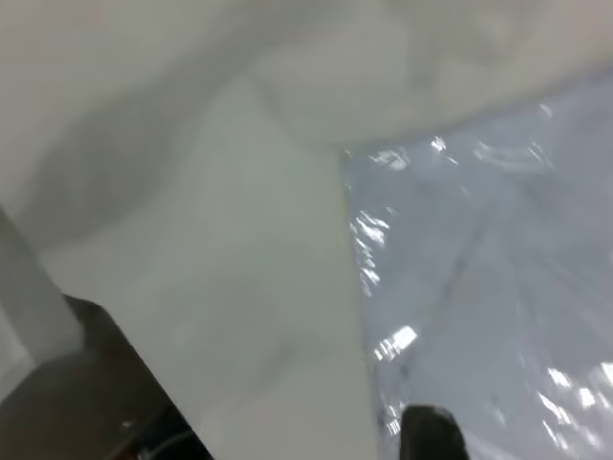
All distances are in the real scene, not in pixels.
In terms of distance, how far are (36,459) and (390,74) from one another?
33.93 inches

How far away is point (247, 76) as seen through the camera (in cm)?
64.4

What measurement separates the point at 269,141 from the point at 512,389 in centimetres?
26.9

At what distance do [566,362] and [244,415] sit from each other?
0.754 feet

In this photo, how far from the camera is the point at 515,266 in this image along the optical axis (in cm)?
51.4

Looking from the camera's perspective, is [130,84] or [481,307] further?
[130,84]

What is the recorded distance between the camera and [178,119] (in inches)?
26.01

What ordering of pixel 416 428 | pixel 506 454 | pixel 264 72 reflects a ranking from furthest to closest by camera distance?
pixel 264 72
pixel 506 454
pixel 416 428

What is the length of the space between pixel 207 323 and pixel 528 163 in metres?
0.267

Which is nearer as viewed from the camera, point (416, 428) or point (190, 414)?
point (416, 428)

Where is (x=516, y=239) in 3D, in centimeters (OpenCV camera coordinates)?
(14.1, 0.7, 51.8)

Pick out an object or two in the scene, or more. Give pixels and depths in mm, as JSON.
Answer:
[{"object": "bag", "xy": [530, 296], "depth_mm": 506}]

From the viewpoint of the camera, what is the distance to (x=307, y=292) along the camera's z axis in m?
0.572

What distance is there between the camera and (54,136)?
0.709 m

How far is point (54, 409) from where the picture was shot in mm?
1051

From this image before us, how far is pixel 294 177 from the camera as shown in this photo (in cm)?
60.1

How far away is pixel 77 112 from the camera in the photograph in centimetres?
70.6

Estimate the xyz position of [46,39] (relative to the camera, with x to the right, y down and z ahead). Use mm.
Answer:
(-256, -188, 747)
